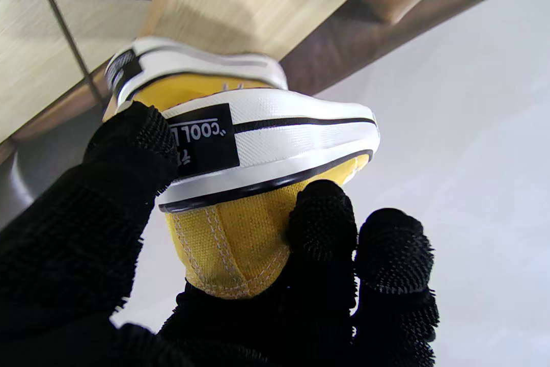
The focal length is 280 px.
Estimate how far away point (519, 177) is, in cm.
33.7
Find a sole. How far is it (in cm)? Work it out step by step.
Pixel: (302, 133)
Edges: (249, 89), (273, 189)
Span in pixels = sqrt((273 - 249)**2 + (189 - 89)**2) = 103 px
Actual span ~ 4.3 cm
Depth = focal length * actual span / span in pixels = 280 * 4.3 / 103 = 11.7 cm
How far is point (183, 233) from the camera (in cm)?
11.3
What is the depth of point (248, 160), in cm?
11.4
